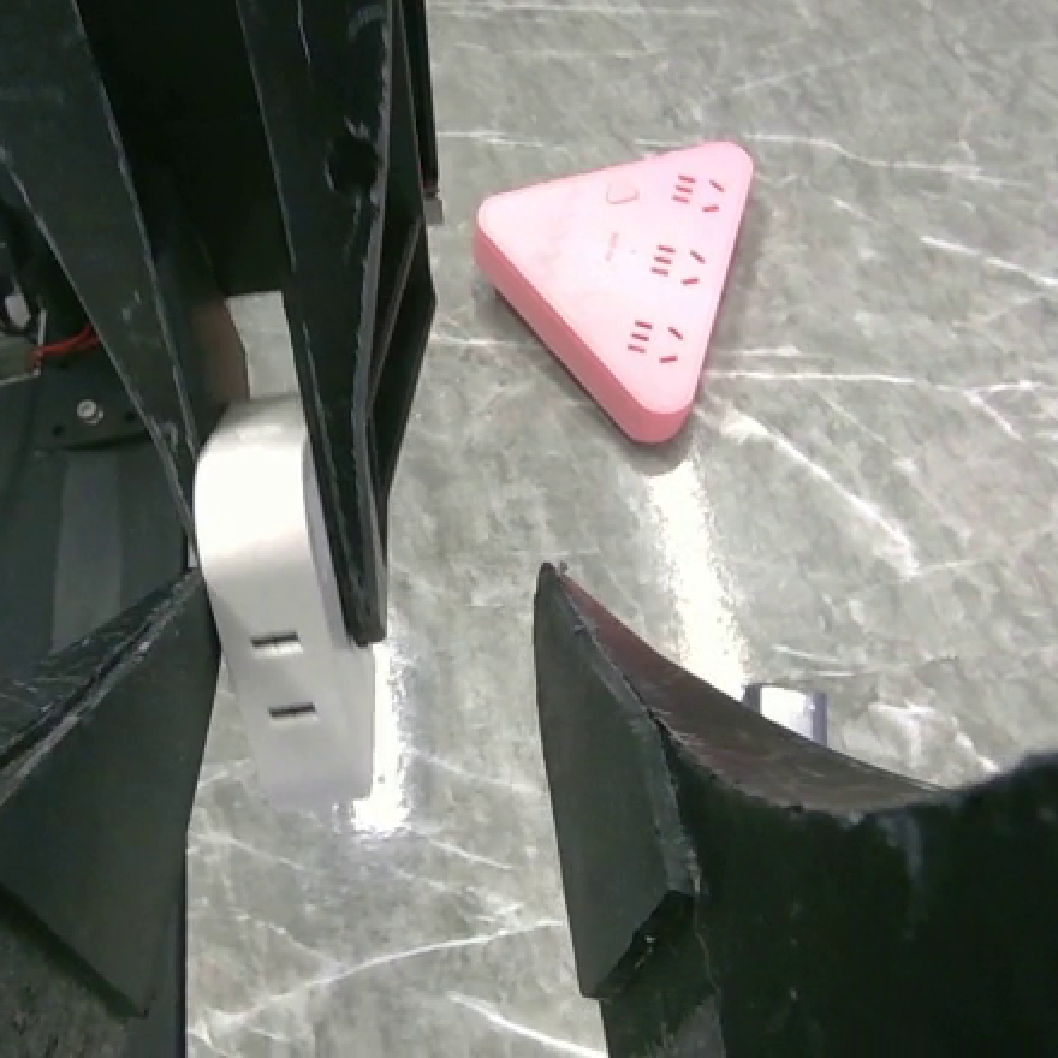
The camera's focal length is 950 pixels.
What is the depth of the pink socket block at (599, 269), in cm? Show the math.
True size ≈ 11.2 cm
Edge pixels: (477, 238), (719, 301)
Size in the image = √((719 − 477)² + (301 − 238)²) = 250 px
Distance from the camera = focal length × true size / size in the image = 950 × 11.2 / 250 = 42.6 cm
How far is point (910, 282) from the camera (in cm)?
43.2
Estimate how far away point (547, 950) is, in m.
0.346
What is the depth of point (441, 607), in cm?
41.2
